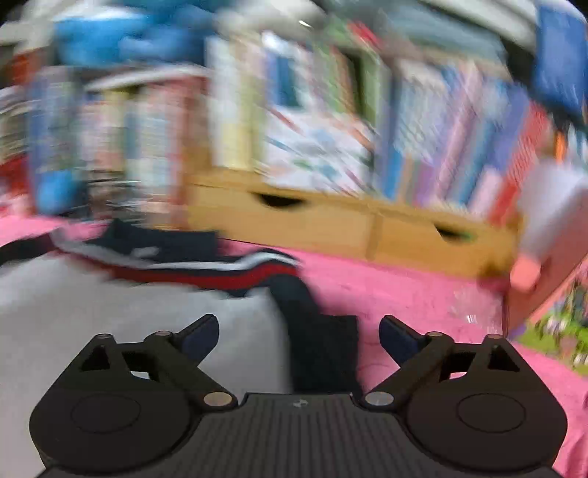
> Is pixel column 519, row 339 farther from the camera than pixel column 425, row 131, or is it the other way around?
pixel column 425, row 131
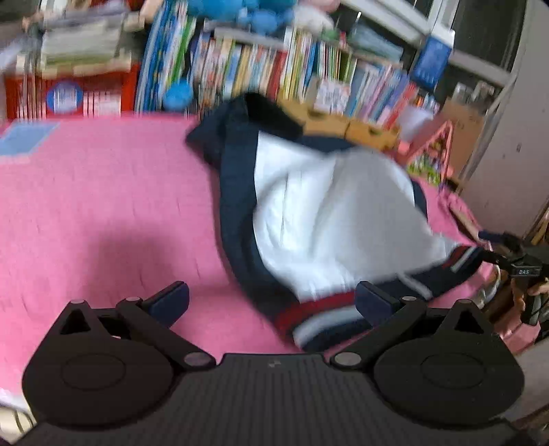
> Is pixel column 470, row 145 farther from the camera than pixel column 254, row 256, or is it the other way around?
pixel column 470, row 145
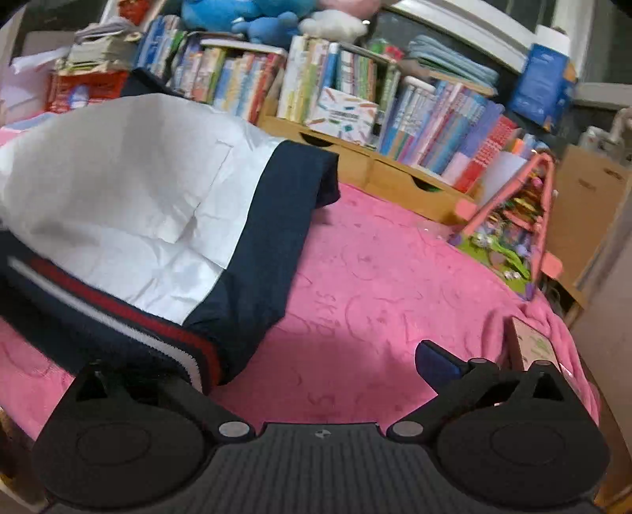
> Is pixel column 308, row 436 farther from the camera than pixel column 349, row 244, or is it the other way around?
pixel column 349, row 244
